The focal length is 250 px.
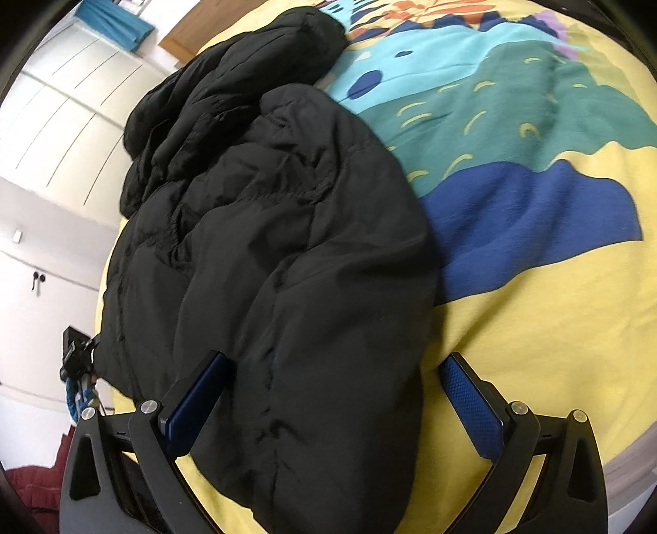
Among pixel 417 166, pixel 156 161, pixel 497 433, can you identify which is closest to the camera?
pixel 497 433

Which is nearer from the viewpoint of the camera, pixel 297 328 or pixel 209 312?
pixel 297 328

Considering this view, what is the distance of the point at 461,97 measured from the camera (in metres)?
0.12

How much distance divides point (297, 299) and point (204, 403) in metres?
0.05

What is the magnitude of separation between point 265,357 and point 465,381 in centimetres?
7.5

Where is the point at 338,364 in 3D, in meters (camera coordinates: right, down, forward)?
(0.002, 0.028, 0.080)

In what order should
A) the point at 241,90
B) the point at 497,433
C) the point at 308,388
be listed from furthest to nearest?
the point at 241,90 → the point at 308,388 → the point at 497,433

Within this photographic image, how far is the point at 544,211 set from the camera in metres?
0.08

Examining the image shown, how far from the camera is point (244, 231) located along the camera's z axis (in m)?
0.12

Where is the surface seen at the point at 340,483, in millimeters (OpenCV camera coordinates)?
(2, 65, 61)

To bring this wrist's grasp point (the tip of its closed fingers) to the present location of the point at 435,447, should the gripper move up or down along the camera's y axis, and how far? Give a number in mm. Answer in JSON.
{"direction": "down", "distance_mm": 32}

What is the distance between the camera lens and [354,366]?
79mm

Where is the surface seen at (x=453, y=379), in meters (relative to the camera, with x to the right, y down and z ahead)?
(0.046, 0.038, 0.084)

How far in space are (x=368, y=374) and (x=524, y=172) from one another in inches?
4.64

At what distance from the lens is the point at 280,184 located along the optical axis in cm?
13.3

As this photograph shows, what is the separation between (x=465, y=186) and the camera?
4.21 inches

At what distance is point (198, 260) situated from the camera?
128 mm

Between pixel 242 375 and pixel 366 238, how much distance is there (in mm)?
78

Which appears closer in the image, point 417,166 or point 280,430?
point 280,430

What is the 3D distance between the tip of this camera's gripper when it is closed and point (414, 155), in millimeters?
120

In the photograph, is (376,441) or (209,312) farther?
(209,312)

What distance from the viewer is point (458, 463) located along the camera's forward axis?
0.07 meters

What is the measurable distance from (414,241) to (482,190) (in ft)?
0.16

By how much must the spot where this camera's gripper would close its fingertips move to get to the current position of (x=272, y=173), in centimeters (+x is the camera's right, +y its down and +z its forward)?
(-3.6, -9.8, 0.6)

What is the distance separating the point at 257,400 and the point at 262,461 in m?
0.03

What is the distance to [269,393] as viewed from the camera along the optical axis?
0.284 feet

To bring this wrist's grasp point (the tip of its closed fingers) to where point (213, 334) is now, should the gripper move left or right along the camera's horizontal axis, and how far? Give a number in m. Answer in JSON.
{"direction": "left", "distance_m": 0.057}
